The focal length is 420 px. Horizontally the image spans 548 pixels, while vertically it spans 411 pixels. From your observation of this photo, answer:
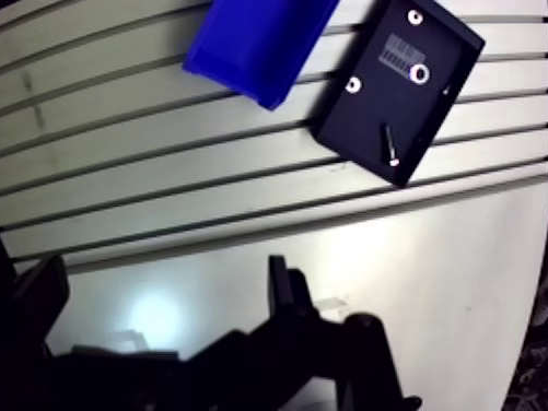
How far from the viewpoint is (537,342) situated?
1.918 metres

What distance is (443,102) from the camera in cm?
46.0

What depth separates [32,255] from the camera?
1.661ft

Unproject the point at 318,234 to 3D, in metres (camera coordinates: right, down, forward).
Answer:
(0.055, 0.035, 0.514)

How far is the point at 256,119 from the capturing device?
1.524ft

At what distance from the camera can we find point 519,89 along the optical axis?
0.476 m

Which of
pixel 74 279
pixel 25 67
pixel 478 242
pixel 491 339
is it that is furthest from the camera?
pixel 491 339

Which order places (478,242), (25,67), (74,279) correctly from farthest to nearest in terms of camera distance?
(478,242) > (74,279) > (25,67)

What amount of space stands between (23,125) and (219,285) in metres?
0.321

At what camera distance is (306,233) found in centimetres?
51.1

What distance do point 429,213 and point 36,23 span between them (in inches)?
21.10

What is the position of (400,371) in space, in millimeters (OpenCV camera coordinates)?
(214, 271, 633)

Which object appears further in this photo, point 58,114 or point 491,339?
point 491,339

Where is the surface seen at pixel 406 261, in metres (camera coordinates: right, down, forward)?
(0.180, 0.075, 0.547)

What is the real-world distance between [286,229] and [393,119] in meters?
0.187

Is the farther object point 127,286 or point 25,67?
point 127,286

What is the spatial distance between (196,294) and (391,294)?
10.57 inches

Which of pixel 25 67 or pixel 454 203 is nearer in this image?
pixel 25 67

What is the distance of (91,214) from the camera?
0.487 meters

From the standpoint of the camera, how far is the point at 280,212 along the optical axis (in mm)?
515

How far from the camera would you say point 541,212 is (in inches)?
21.29

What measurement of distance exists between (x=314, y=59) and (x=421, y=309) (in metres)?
0.386

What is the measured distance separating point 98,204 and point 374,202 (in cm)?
34.6
